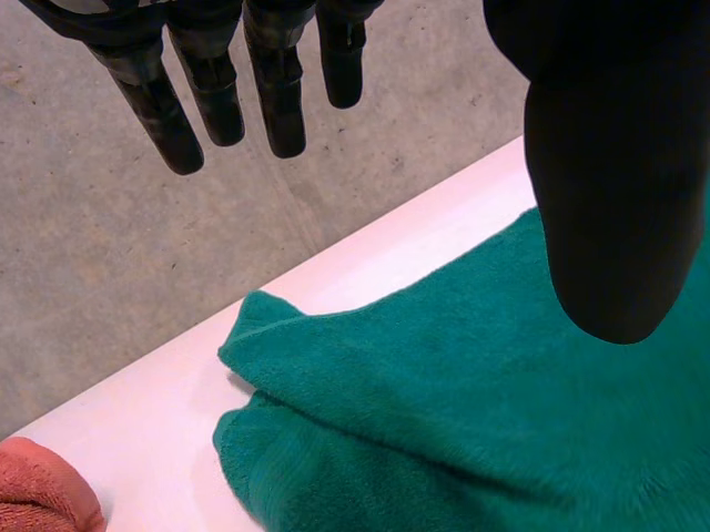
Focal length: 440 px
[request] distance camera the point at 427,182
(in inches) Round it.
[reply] 33 inches.
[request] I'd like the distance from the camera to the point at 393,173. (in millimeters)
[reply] 798 millimeters.
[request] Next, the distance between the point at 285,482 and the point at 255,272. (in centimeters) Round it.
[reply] 50 centimeters.
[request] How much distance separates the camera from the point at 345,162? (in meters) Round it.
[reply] 0.76 meters.
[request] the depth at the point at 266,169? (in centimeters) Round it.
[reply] 70 centimeters.
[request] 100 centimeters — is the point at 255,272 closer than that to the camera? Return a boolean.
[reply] True
